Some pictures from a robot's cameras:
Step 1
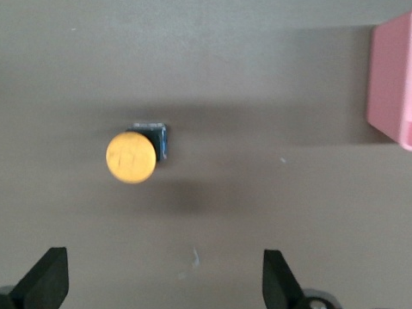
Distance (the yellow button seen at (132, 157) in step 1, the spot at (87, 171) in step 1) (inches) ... 4.3
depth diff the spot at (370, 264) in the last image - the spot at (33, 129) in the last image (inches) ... 2.0
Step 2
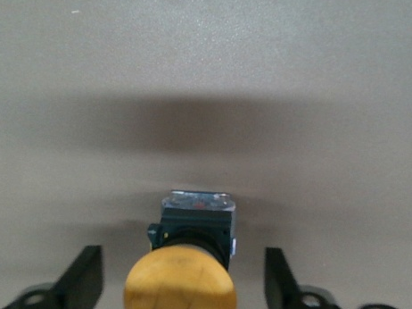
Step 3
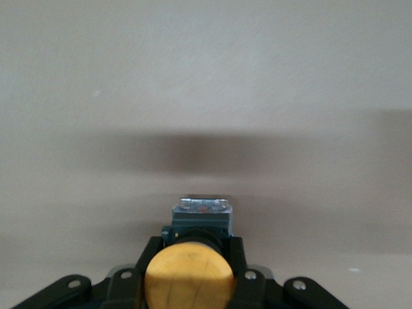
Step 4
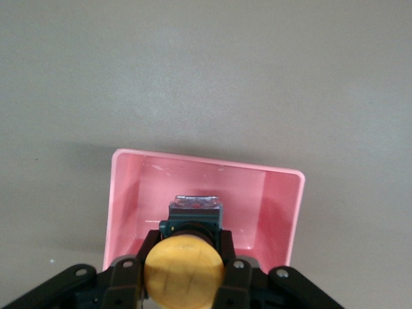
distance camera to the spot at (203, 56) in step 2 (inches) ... 6.9
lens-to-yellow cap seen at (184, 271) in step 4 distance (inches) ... 4.4
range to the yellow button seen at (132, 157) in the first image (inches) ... 9.9
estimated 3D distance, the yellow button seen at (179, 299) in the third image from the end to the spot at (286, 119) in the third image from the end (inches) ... 4.2
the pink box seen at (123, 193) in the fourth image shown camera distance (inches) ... 7.8
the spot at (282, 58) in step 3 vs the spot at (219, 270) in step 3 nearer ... spot at (219, 270) in step 3
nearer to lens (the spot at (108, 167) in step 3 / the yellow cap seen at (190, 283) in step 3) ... yellow cap seen at (190, 283) in step 3
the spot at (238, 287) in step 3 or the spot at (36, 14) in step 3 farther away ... spot at (36, 14) in step 3
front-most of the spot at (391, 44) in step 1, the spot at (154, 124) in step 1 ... spot at (391, 44) in step 1
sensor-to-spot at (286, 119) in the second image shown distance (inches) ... 7.1
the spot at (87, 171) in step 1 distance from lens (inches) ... 13.2
